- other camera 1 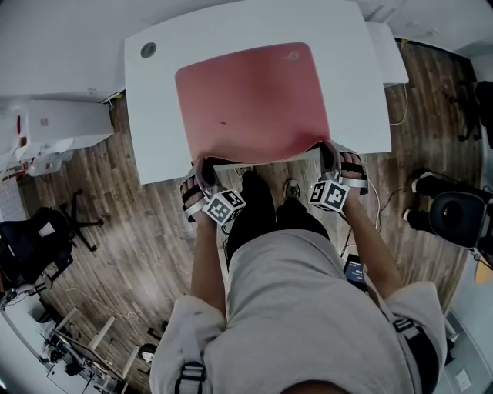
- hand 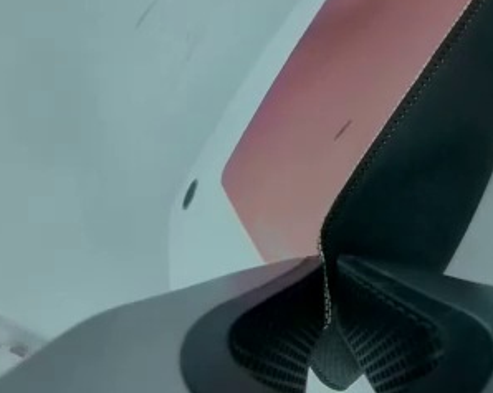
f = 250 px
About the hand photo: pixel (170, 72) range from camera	25.3 inches
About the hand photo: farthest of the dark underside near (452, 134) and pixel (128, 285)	Pixel (128, 285)
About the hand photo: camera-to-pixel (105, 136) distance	26.0 inches
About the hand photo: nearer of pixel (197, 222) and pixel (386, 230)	Pixel (386, 230)
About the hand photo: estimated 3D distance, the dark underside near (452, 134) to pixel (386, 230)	2.3 inches
